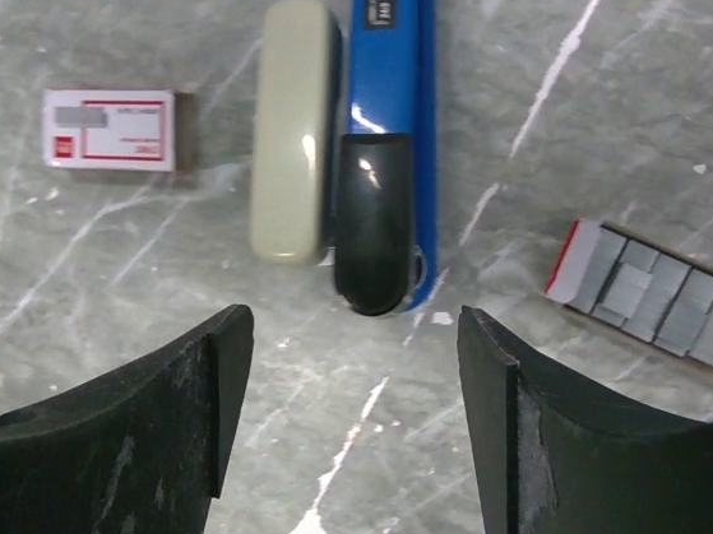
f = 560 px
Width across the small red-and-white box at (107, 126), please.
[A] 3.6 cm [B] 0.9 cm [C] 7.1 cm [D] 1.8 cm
A
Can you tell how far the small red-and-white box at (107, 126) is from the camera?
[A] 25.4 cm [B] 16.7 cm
A
